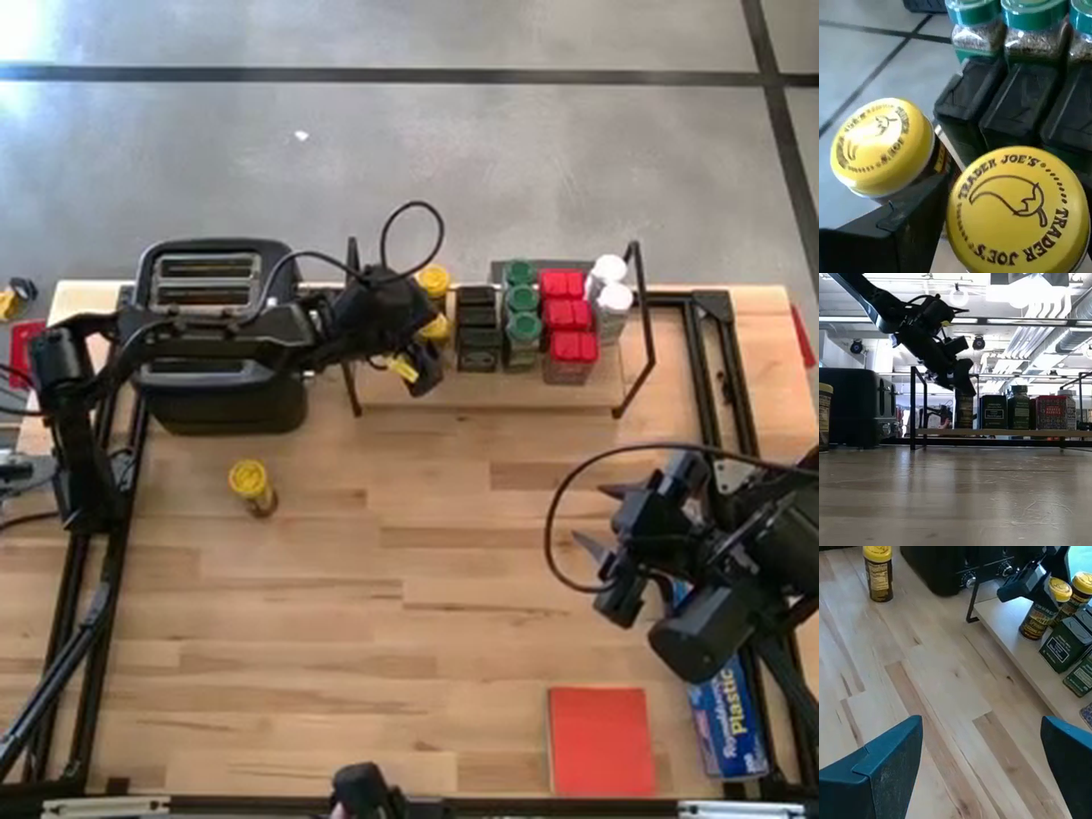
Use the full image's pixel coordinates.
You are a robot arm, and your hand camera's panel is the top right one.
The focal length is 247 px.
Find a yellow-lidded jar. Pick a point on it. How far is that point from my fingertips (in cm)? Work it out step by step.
Where the fingertips would meet: at (1008, 182), depth ≈ 11.0 cm
Yellow-lidded jar: at (1018, 210), depth ≈ 7.6 cm
Forward = object depth - fingertip depth = 7.6 - 11.0 = -3.4 cm
Right of the fingertips ≈ 0.0 cm
Down from the fingertips ≈ 0.3 cm
Total distance = √(forward² + right² + down²) = √((-3.4)² + 0.0² + 0.3²) = 3.4 cm
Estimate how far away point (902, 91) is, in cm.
176.2
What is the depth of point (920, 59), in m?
1.939
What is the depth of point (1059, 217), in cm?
7.3
